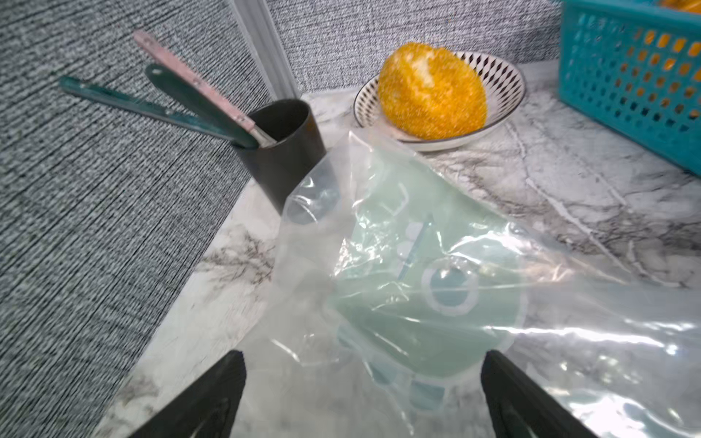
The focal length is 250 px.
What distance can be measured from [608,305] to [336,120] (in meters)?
0.37

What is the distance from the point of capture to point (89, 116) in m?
0.24

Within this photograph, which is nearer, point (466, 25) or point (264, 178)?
point (264, 178)

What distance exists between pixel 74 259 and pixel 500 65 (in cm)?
51.0

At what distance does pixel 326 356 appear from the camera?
0.18m

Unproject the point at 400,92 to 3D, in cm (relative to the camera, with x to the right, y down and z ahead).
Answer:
(4.8, -13.8, 27.6)

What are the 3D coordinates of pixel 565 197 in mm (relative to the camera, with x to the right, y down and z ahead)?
(187, -21, 220)

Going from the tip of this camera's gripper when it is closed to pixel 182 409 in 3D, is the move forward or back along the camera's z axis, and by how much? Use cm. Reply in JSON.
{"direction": "back", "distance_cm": 3.1}

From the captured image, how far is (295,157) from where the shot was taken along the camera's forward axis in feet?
0.71

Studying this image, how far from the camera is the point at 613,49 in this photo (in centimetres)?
22.4

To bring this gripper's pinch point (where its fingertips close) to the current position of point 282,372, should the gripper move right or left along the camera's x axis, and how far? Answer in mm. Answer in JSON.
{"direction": "left", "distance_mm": 56}

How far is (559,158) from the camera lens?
24.8 centimetres

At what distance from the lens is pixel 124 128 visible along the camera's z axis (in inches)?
10.47

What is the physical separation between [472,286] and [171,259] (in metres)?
0.34

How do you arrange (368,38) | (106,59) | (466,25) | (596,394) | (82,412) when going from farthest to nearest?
1. (368,38)
2. (466,25)
3. (106,59)
4. (82,412)
5. (596,394)

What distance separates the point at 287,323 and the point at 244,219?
142 millimetres

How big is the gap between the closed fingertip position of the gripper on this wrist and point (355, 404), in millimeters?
93

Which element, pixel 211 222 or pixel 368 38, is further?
pixel 368 38

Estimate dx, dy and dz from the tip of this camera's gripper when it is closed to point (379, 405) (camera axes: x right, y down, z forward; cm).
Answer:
(1.4, 6.1, 6.5)

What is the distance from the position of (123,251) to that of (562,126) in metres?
0.50

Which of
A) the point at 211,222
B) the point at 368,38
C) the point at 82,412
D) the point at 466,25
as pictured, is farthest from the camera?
the point at 368,38

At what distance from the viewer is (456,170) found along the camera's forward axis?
0.27 meters

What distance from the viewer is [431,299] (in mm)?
192

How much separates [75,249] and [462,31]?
0.56m

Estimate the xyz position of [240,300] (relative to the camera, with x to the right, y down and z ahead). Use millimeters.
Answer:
(-108, 68, 226)

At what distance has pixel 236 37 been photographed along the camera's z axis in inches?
15.88

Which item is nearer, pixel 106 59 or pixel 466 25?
pixel 106 59
